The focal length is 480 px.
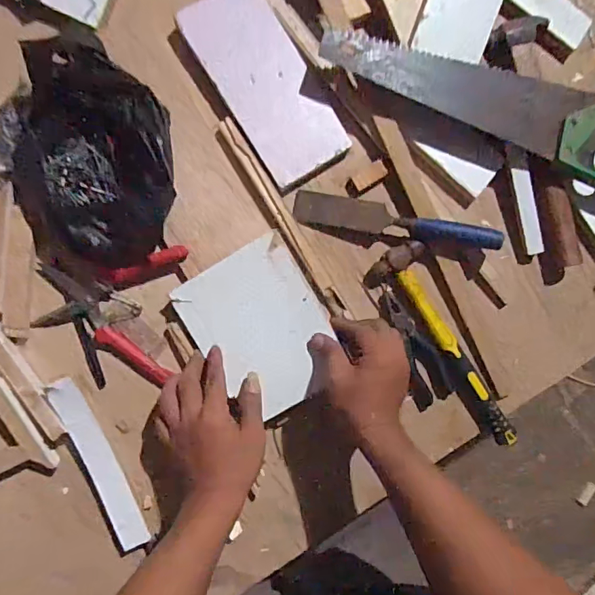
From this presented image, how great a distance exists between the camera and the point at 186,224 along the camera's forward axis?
0.556 m

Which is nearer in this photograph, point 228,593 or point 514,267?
point 228,593

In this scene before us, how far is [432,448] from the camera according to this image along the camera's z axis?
590 millimetres

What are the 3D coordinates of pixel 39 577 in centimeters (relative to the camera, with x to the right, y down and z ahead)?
(-28.1, 30.5, 53.0)

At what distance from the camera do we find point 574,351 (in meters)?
0.595

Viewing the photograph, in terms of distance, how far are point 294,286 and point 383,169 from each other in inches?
7.33

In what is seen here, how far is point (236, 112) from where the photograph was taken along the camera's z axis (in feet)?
1.843

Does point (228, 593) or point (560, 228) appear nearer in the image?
point (228, 593)

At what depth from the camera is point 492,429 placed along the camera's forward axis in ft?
1.905

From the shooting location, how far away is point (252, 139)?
56.6 cm

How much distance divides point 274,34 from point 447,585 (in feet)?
1.948

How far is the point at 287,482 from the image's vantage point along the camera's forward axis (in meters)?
0.573

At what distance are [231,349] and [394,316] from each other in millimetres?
201

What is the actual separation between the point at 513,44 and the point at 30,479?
2.482 ft

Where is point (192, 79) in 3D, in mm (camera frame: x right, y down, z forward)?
(-119, -249, 576)

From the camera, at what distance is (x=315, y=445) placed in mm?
582

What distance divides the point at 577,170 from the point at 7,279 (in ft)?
2.221

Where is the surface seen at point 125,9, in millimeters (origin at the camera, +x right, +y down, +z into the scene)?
(-188, -317, 565)

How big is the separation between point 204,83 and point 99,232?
8.19 inches

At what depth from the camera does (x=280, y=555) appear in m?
0.554
